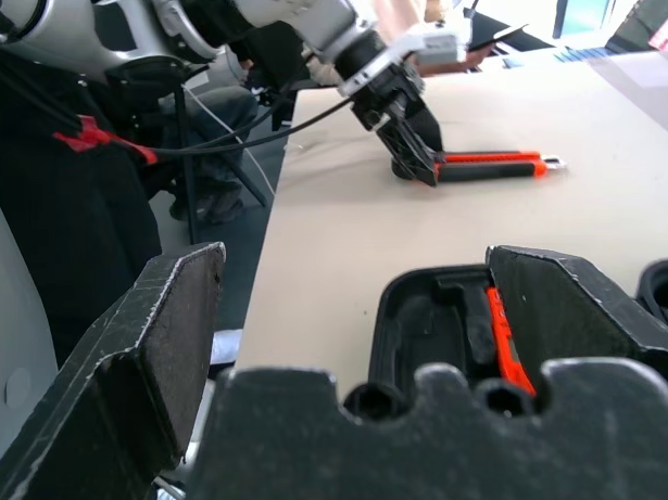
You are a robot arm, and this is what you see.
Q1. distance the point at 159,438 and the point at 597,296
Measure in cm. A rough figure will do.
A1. 7 cm

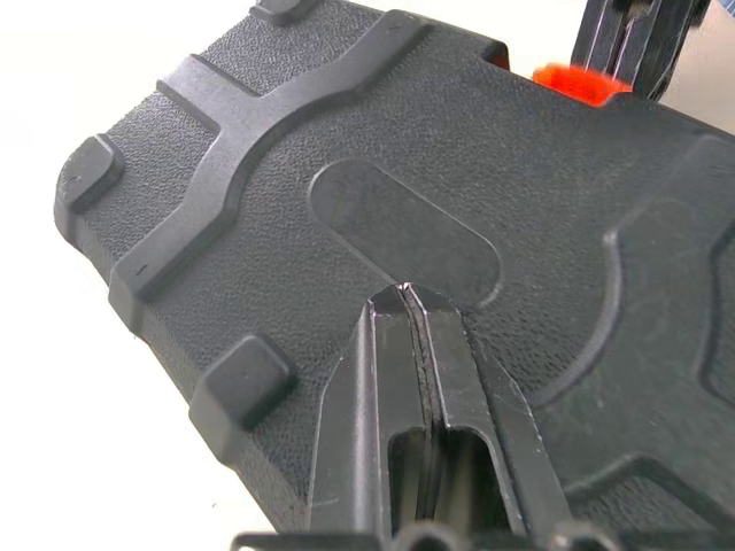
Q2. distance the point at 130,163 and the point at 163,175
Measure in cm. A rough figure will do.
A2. 2 cm

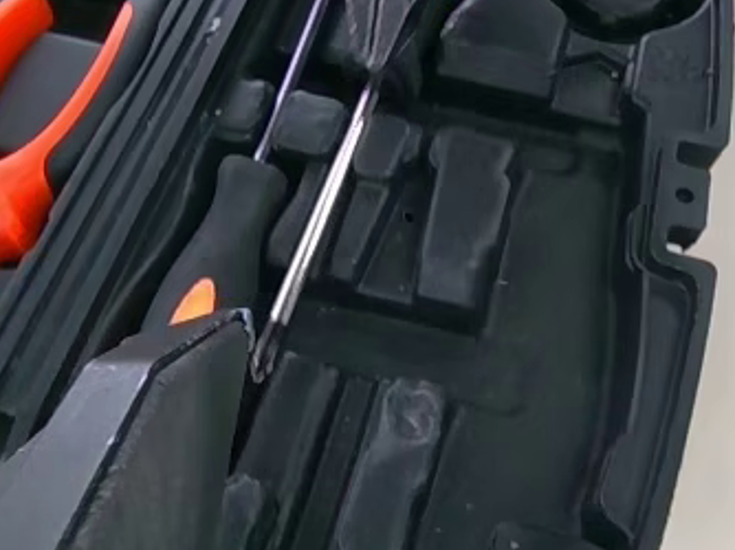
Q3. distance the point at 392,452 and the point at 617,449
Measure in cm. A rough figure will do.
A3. 5 cm

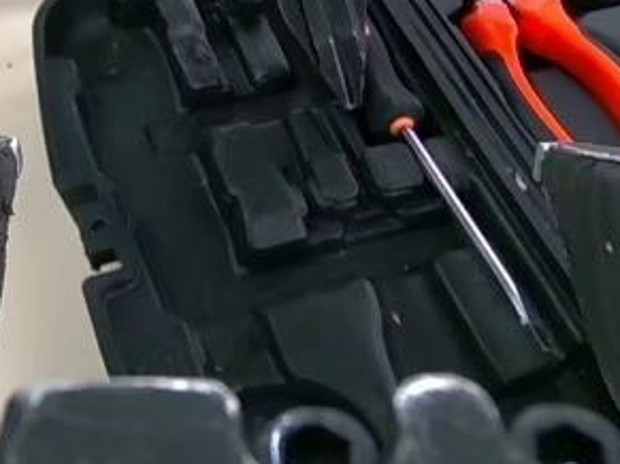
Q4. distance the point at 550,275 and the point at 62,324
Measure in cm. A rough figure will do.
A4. 15 cm

